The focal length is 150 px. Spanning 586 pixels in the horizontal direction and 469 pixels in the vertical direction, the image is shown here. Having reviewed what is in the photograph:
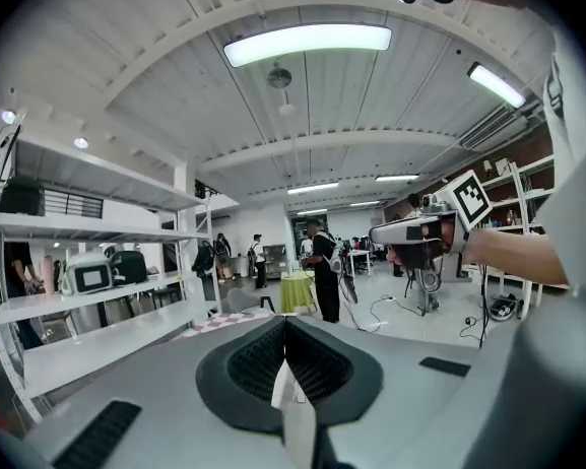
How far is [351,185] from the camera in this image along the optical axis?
14.295 feet

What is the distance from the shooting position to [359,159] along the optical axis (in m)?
3.155

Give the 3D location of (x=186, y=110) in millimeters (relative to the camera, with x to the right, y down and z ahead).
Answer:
(-1241, -1514, 1303)

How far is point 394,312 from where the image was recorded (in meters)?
1.951

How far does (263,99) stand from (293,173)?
2.056m

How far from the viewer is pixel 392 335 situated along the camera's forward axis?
4.694ft

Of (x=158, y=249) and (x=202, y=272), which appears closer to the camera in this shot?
(x=202, y=272)

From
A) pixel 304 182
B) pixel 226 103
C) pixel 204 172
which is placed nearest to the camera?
pixel 226 103

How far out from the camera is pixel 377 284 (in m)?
3.362

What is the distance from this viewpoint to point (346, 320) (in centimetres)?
202.2

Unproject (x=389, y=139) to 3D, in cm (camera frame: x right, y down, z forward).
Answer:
(161.8, -158.1, 213.0)

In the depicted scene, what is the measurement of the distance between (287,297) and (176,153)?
271.3 centimetres

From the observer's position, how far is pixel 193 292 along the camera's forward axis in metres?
1.800

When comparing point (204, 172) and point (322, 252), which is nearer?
point (322, 252)

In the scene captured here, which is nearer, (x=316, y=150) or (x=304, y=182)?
(x=316, y=150)

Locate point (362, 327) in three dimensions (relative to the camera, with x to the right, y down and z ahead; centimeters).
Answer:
(92.9, 121.8, 176.1)

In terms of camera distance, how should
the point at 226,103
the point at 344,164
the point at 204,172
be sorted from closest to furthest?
1. the point at 226,103
2. the point at 204,172
3. the point at 344,164

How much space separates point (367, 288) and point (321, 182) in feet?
9.918

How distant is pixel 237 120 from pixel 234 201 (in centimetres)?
286.1

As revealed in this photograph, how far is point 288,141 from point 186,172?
1678 millimetres

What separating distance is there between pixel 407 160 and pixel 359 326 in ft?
12.736

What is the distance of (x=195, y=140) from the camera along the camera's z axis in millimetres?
1866

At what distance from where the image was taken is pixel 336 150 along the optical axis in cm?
276.8
